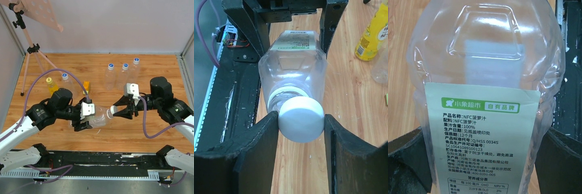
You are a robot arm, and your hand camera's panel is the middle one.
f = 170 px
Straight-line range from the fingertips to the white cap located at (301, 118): 0.5 inches.
